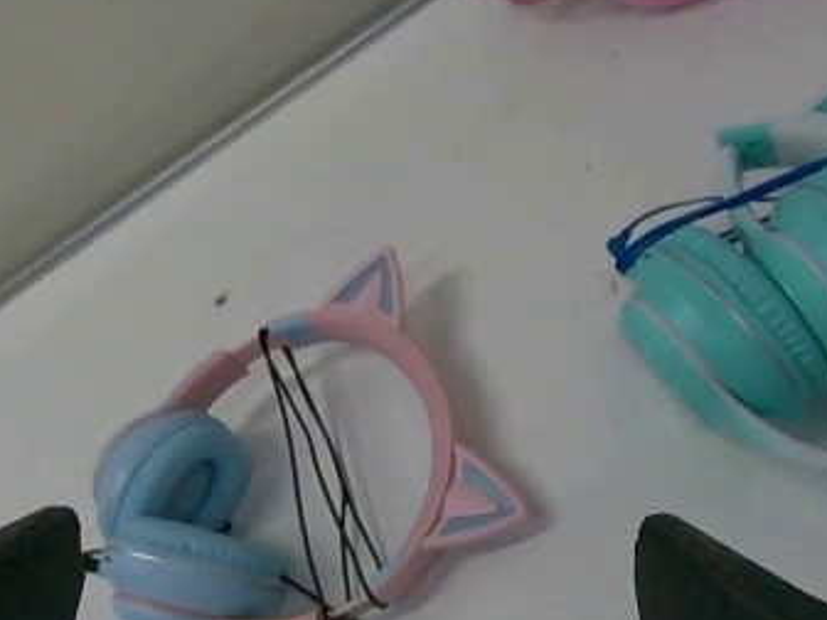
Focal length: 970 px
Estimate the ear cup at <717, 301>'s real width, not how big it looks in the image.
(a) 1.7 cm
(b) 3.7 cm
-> (b)
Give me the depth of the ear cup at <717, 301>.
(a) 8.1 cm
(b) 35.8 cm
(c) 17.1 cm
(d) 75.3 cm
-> (b)
